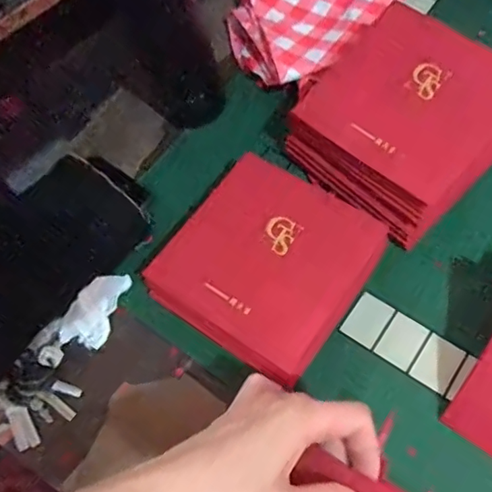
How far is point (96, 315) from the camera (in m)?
0.427
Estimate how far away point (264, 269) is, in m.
0.412
